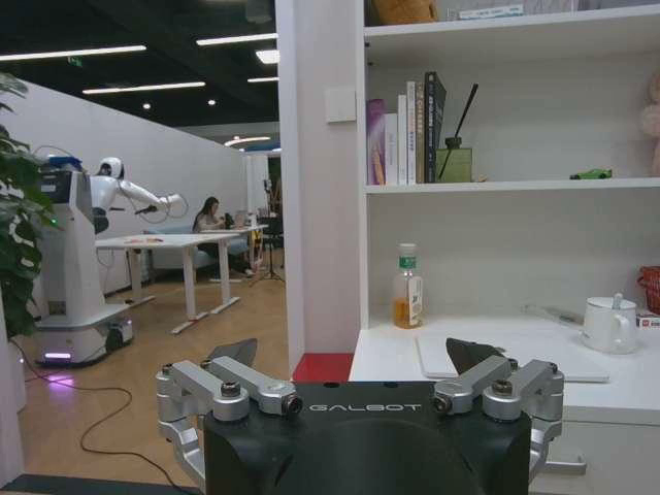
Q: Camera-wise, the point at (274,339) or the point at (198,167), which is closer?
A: point at (274,339)
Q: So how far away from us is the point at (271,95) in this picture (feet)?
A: 22.3
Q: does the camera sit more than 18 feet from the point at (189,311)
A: No.
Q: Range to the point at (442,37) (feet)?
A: 3.0
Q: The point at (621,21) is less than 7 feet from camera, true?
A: Yes.
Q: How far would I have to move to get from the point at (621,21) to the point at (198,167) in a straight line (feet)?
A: 21.5
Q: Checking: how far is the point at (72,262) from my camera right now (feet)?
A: 8.7
